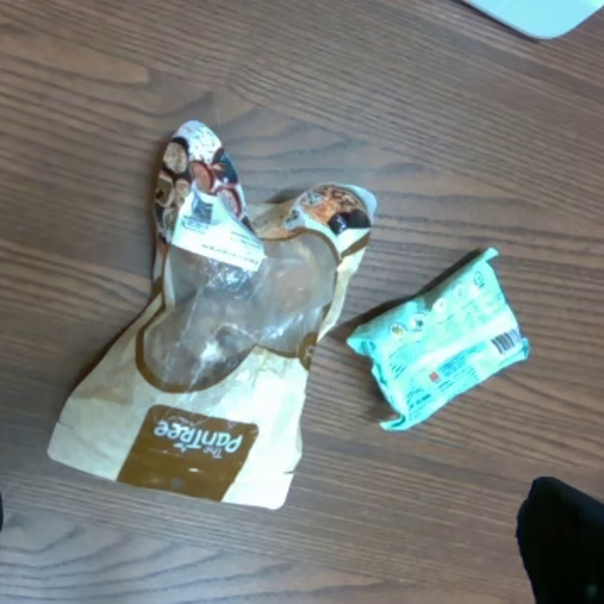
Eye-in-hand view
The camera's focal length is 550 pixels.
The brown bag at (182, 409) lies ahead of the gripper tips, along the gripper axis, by 0.183 m.
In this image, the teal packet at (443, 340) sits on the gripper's right.
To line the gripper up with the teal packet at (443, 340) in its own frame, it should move 0.120 m right and 0.101 m down.
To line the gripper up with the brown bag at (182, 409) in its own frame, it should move 0.041 m left and 0.116 m down.
